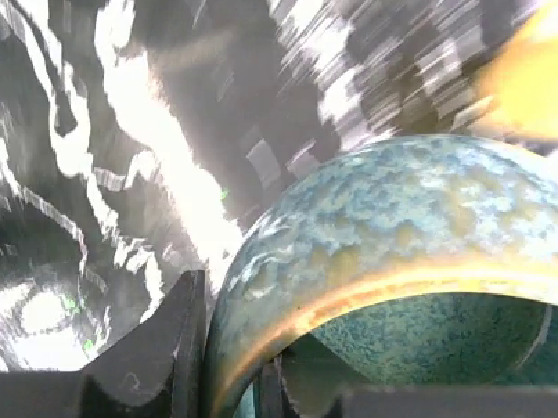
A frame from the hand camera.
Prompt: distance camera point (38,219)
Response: 259mm

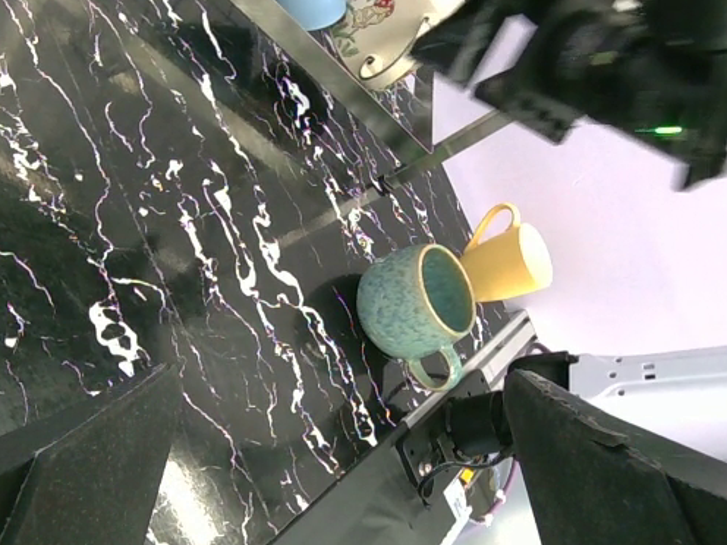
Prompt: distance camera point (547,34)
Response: 341mm

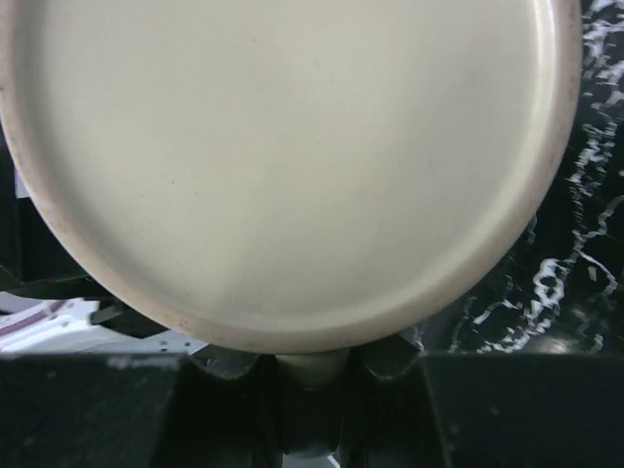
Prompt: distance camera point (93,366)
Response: 34mm

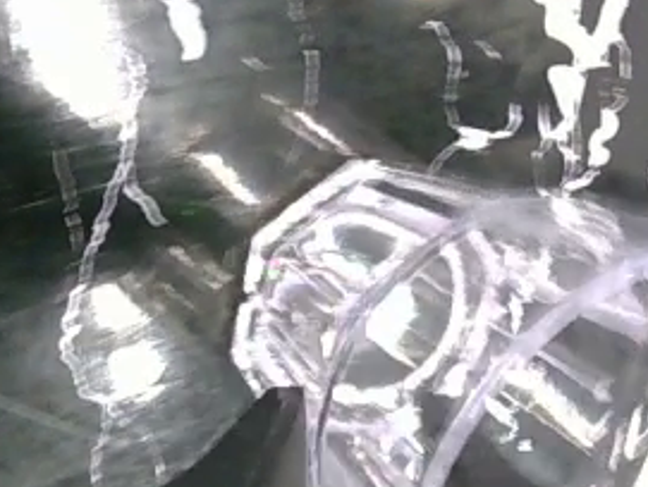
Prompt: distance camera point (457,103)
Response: 203mm

